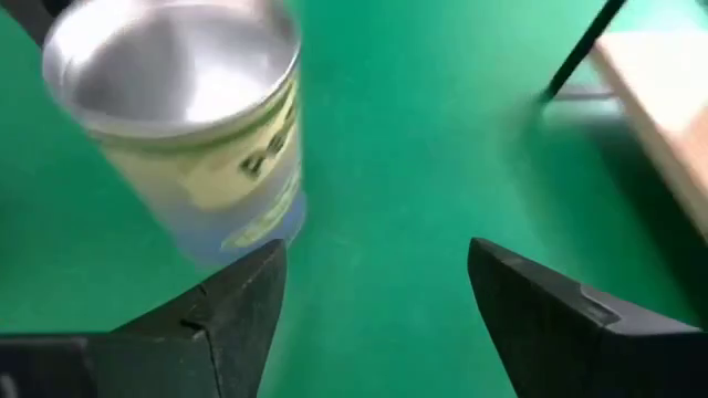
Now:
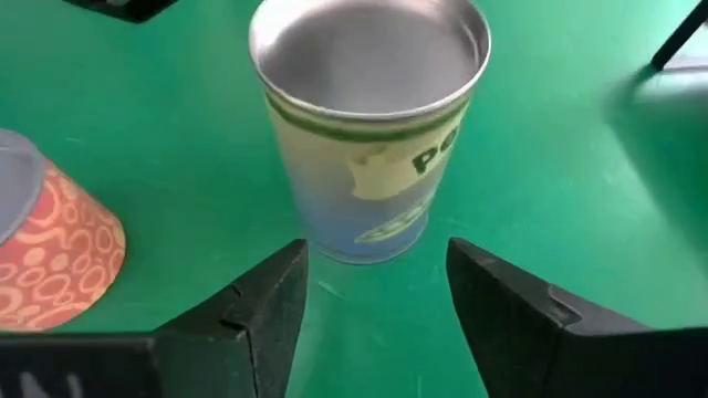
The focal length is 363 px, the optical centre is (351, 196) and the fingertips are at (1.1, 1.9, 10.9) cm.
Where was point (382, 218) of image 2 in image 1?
[237, 223]
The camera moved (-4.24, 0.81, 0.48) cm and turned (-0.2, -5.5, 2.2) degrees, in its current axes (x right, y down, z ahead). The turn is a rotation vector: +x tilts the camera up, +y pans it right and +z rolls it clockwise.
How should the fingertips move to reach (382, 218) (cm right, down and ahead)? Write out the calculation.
Same point in image 1: (237, 223)
Lens distortion: small
With the camera's turn undone = (237, 223) rotated by (0.2, 5.5, -2.2) degrees = (275, 225)
Shift in x = 275 - 382 = -107 px
Pixels from centre = 275 - 351 = -76 px
Depth = (focal length * move right - pixels from centre * move ahead) / shift = (363 * (-4.24) - (-76) * 0.48) / (-107) = (-1539.12 - (-36.48)) / (-107) = -1502.64 / (-107) = 14.0 cm
Right of the camera = (x - centre x) * depth / focal length = (382 - 351) * 14.0 / 363 = 1.2 cm
Down from the camera = (y - centre y) * depth / focal length = (218 - 196) * 14.0 / 363 = 0.8 cm
From the fingertips = (right, down, depth) - fingertips = (1.2, 0.8, 14.0) - (1.1, 1.9, 10.9) = (0.1, -1.1, 3.1) cm
Between the fingers? no
